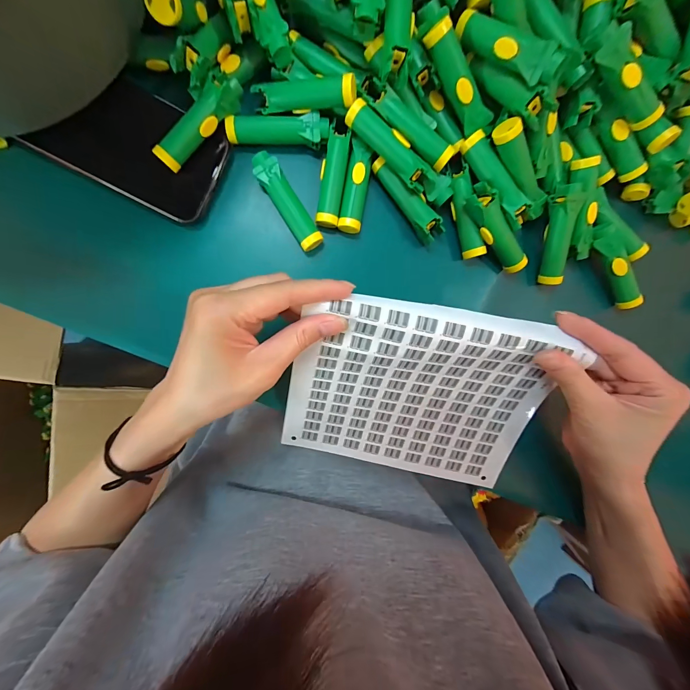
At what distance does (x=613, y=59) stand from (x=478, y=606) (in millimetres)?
389

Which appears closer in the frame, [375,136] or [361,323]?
[361,323]

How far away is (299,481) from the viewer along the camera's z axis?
30.6cm

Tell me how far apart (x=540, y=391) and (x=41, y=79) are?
0.420 metres

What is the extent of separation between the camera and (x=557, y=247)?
0.868 feet

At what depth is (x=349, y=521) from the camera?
256 mm

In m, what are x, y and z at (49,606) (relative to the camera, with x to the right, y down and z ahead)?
(-0.180, 0.159, 0.185)

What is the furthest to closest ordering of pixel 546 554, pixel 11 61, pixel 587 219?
pixel 546 554
pixel 587 219
pixel 11 61

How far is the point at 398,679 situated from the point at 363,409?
6.40 inches

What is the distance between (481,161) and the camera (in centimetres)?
23.9

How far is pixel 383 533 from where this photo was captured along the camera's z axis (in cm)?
25.0

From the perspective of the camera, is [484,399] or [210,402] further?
[484,399]

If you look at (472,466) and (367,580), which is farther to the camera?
(472,466)

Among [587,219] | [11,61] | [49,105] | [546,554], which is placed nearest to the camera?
[11,61]

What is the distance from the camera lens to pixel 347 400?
0.860 ft

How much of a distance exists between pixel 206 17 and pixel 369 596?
42.2 cm

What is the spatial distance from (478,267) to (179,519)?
0.341 meters

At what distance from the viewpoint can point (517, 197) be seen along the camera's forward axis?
24.0 cm

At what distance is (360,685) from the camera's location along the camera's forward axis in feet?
0.491

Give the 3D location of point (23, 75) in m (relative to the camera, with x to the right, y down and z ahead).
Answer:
(-0.201, -0.169, 0.191)

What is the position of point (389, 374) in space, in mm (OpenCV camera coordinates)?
(35, 23, 242)

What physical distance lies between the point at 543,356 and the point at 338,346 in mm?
144

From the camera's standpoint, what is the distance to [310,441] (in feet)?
0.947
